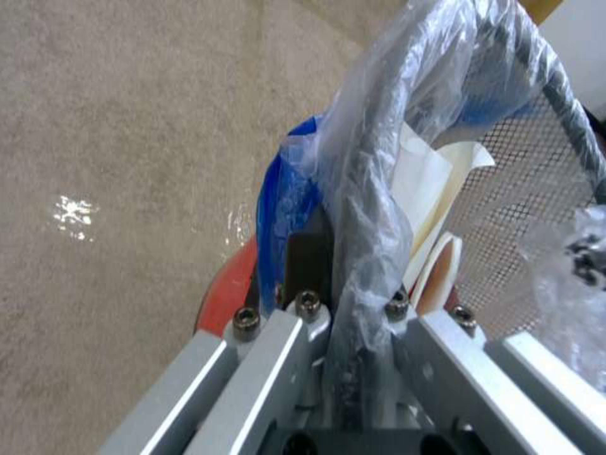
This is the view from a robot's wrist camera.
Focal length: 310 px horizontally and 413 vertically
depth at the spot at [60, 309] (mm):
349
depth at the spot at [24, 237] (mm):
354
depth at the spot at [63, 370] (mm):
334
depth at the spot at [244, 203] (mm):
525
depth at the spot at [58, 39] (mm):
455
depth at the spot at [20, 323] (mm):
329
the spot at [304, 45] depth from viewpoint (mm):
777
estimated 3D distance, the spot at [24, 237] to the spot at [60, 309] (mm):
77
